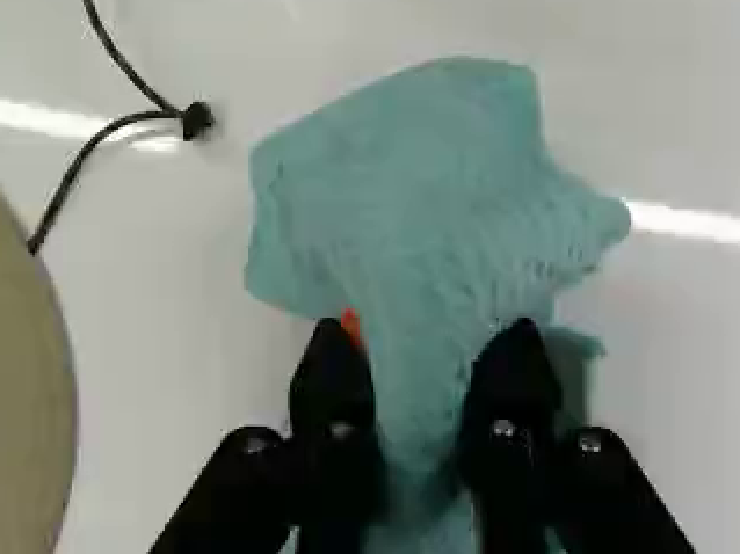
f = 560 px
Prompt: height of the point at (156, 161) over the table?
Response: 0.0cm

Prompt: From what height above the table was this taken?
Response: 23.3cm

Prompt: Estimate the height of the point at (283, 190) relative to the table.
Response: 8.2cm

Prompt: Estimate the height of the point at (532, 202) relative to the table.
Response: 9.5cm

